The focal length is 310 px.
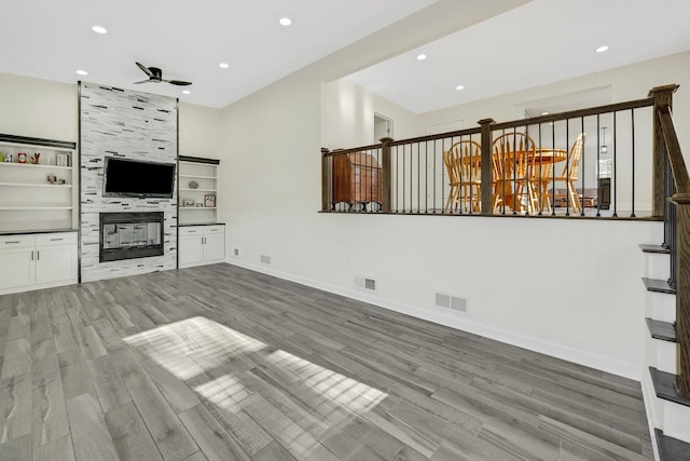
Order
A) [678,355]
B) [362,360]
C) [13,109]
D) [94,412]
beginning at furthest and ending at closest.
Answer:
[13,109]
[362,360]
[94,412]
[678,355]

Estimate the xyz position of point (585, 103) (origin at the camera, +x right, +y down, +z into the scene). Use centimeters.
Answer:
(488, -258, 625)

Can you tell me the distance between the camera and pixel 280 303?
12.9 feet

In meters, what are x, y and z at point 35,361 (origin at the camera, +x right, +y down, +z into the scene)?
(-2.46, 1.04, 2.45)

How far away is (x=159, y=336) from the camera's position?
2939mm

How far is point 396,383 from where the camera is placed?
7.07ft

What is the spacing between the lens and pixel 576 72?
523 centimetres

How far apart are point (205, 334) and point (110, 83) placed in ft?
16.7

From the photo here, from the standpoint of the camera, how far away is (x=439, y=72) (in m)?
5.27

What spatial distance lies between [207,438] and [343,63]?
438 centimetres

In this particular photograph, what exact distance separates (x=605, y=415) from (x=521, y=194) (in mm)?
2186

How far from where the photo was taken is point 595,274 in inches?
95.0

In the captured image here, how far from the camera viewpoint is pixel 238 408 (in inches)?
73.8

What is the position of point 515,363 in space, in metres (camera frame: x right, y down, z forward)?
(1.37, 1.06, 2.47)

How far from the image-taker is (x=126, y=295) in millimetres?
4359

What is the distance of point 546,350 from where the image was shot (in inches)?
103

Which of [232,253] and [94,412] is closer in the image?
[94,412]

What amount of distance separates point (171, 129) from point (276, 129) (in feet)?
8.03

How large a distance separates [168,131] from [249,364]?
218 inches

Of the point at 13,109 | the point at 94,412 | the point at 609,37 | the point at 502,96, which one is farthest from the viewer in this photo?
the point at 502,96

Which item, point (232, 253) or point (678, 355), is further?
point (232, 253)

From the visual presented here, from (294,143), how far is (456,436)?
14.5 ft

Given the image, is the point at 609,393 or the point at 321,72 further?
the point at 321,72
